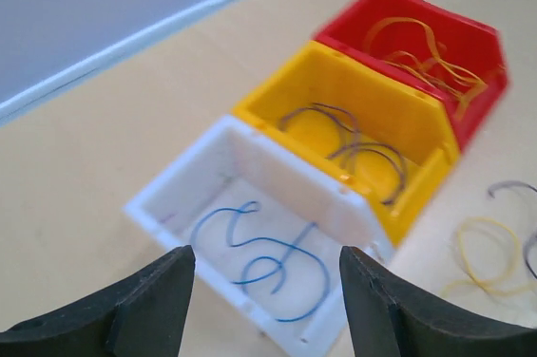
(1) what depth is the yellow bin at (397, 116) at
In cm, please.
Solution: ~34.6 cm.
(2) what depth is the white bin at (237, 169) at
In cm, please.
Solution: ~36.5 cm.
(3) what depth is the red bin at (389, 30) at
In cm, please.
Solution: ~41.4 cm.
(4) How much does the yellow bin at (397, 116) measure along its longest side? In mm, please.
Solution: ~178 mm.
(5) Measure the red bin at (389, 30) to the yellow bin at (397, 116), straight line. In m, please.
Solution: ~0.133 m.
